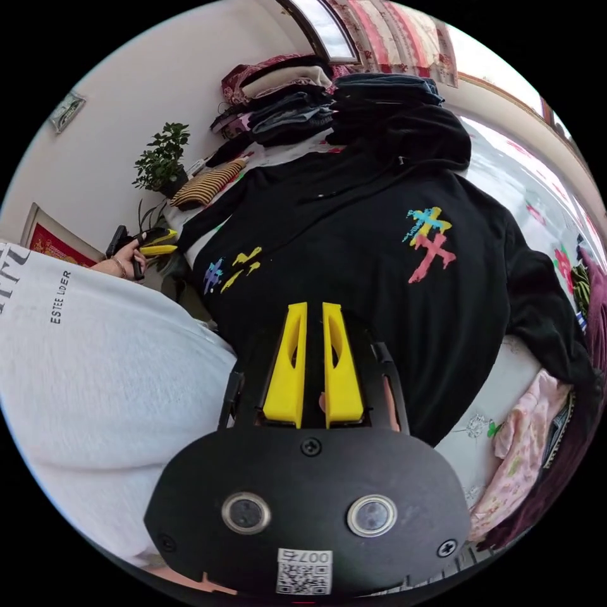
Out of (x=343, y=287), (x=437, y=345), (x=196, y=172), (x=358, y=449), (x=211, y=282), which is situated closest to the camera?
(x=358, y=449)

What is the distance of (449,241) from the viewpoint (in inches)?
8.45

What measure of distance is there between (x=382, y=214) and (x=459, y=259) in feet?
0.51

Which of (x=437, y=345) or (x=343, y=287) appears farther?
(x=343, y=287)

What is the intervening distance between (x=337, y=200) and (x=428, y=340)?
1.002ft

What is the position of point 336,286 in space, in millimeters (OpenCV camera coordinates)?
(46, -31, 251)

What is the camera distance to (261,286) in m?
0.29

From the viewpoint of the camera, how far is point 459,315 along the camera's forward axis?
176mm

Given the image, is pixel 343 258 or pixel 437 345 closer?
pixel 437 345

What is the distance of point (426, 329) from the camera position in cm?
18.7

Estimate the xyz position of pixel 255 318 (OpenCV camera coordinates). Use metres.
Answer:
(-0.079, 0.017, 0.274)

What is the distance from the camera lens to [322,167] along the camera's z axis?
1.285ft

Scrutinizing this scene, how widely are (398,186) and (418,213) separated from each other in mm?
96

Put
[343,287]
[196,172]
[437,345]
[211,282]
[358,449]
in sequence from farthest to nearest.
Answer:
[196,172] → [211,282] → [343,287] → [437,345] → [358,449]

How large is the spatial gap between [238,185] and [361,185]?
40.1cm

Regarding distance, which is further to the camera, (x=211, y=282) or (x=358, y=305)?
(x=211, y=282)

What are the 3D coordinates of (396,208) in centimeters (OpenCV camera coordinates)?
(17.0, -18.4, 27.1)

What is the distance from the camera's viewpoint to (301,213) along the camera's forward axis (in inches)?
13.12

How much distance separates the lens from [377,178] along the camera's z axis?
1.033 ft

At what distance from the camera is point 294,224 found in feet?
1.07

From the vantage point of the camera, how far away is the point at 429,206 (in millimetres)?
252

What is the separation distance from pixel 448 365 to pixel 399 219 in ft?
0.80

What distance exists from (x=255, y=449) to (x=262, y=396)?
0.02 metres
